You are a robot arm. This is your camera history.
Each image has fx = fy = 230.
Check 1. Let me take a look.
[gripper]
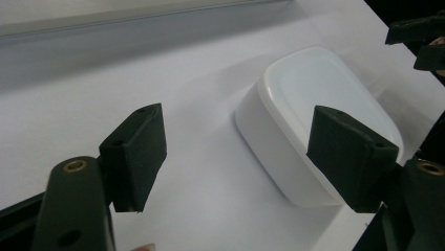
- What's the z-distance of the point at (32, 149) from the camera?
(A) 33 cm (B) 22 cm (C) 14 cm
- C
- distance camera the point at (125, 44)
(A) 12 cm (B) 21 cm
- B
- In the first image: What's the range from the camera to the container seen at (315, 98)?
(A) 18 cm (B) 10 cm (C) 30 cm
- A
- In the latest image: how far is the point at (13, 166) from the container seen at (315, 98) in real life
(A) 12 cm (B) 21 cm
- B
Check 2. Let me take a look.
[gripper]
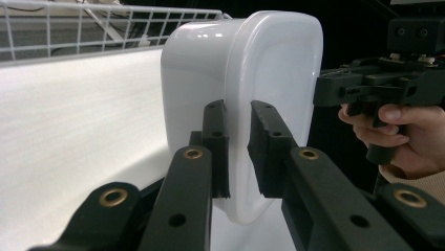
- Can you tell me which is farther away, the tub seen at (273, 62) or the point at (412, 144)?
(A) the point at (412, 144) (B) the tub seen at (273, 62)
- A
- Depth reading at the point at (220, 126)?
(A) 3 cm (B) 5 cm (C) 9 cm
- C
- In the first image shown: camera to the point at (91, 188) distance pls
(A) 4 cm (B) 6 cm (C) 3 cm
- B
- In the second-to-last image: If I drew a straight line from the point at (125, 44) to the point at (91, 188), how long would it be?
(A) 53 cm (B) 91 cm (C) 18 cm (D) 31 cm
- C
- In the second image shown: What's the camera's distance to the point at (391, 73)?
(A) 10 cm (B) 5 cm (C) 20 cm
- C
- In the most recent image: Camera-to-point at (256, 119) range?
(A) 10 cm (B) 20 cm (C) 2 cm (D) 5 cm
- A
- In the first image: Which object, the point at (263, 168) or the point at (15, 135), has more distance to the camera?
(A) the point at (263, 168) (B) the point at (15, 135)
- A
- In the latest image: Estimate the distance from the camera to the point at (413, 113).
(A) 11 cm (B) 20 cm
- B
